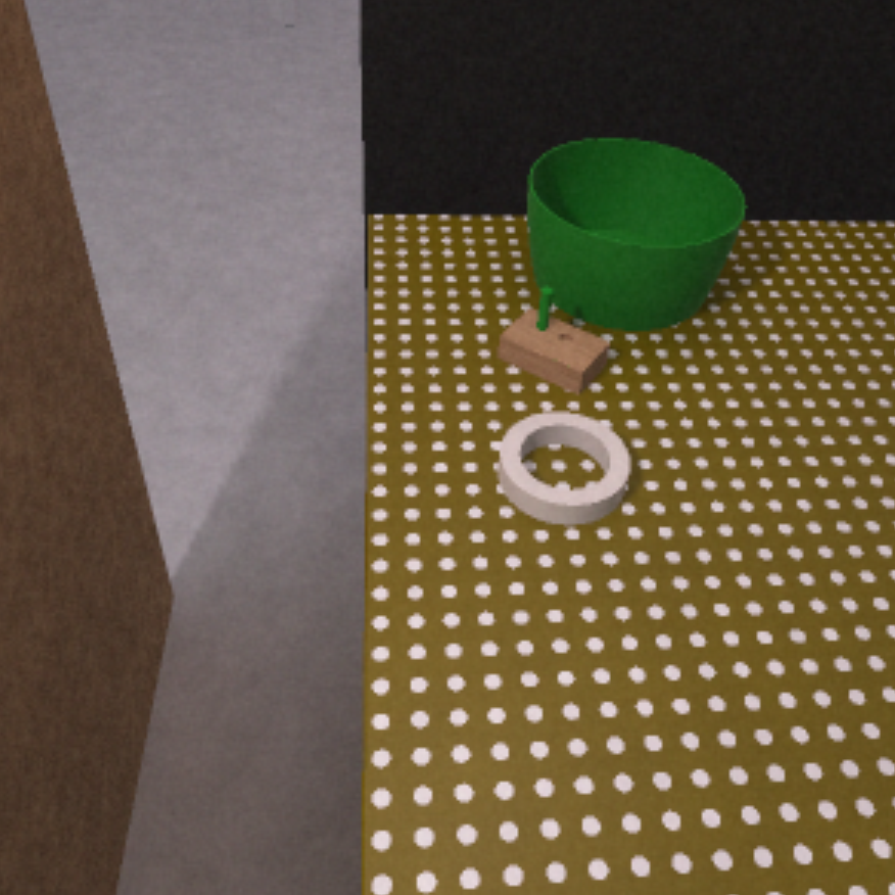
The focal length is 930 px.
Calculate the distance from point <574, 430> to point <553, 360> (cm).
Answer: 8.8
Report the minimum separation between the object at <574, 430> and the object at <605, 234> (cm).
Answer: 15.8
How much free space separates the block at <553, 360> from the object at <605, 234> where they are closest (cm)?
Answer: 4.2
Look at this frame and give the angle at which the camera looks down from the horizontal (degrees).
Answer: 45
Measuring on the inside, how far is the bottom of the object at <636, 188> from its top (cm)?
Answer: 10.7
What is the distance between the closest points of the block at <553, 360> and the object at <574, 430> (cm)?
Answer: 5.3
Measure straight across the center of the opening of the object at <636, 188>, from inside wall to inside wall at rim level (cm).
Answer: 21.8
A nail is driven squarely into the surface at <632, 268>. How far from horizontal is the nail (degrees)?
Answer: 5
